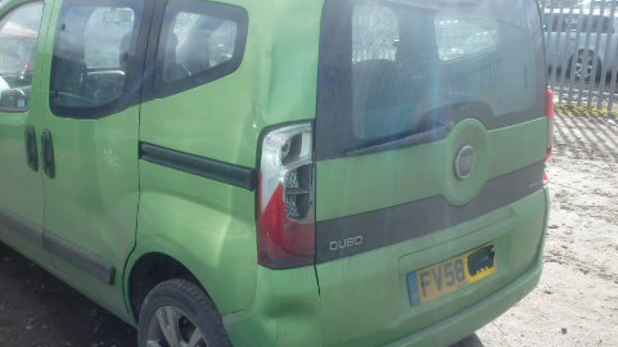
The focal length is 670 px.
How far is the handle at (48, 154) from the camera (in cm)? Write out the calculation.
Edges: (46, 130), (49, 178)
True span: about 19.8 cm
Span in the image = sqrt((49 - 46)^2 + (178 - 130)^2) = 48 px
Depth = focal length * true span / span in the image = 670 * 19.8 / 48 = 276.4 cm
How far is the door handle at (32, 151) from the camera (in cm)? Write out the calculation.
Edges: (29, 125), (33, 170)
True span: about 19.4 cm
Span in the image = sqrt((33 - 29)^2 + (170 - 125)^2) = 45 px
Depth = focal length * true span / span in the image = 670 * 19.4 / 45 = 288.8 cm
